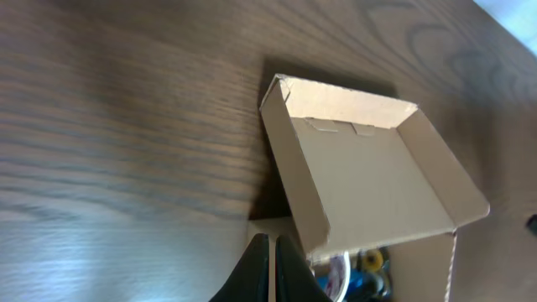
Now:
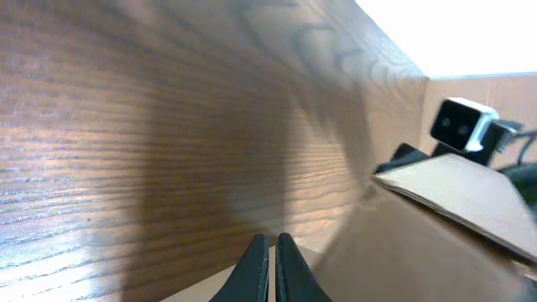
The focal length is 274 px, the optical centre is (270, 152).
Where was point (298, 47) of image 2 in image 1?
[411, 42]
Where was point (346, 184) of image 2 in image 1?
hidden
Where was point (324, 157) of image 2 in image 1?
hidden
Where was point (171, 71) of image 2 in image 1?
[312, 46]
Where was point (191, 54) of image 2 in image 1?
[326, 37]
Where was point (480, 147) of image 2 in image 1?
out of view
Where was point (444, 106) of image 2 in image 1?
out of view
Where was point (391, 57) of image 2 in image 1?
[524, 65]
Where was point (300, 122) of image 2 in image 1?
hidden
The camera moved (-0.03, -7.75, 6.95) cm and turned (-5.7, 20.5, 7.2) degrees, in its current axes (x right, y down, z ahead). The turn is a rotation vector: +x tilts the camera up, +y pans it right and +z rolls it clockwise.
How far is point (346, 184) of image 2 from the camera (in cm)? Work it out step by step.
Match in image 1: hidden, so can't triangulate
Depth by eye ~ 47.4 cm
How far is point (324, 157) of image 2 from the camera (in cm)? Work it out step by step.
Match in image 1: hidden, so can't triangulate
Depth by eye ~ 39.7 cm
